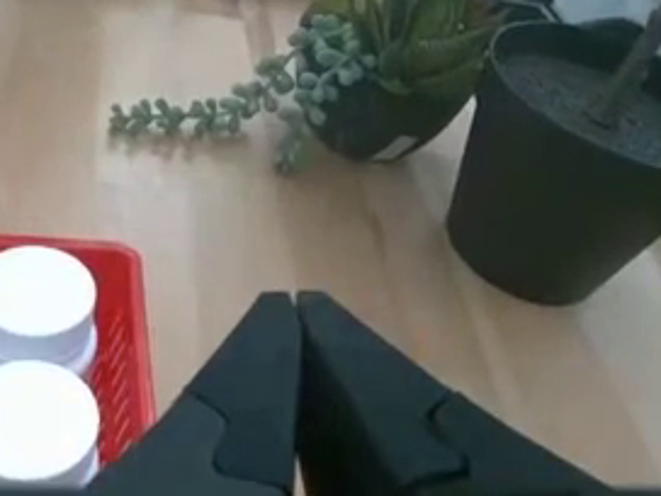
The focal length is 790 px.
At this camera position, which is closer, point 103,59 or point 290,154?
point 290,154

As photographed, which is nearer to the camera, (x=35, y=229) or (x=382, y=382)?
(x=382, y=382)

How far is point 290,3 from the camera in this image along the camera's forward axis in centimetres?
57.5

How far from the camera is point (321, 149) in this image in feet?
1.473

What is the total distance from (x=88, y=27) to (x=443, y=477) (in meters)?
0.466

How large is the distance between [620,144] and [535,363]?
104 mm

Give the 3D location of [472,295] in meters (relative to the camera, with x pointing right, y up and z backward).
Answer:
(0.067, -0.022, -0.396)

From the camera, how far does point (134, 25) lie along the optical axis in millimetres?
491

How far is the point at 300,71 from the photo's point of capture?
41.5cm

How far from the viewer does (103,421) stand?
245mm

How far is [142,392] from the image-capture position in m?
0.229

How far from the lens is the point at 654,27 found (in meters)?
0.351

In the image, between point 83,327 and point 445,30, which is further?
point 445,30

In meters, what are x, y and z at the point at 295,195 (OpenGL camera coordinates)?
(-0.020, 0.027, -0.412)

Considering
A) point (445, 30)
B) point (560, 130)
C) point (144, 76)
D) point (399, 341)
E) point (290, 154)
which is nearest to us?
point (560, 130)

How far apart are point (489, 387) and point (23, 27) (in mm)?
332

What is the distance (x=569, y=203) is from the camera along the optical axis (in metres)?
0.354

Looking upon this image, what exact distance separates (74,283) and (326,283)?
157 millimetres

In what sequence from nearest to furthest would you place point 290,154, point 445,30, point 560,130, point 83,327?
point 83,327 < point 560,130 < point 445,30 < point 290,154

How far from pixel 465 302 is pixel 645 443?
3.72 inches

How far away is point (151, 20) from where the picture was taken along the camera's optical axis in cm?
50.2

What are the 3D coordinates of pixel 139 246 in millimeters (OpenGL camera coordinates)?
(-87, 1, -350)

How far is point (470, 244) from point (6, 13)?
1.011 ft
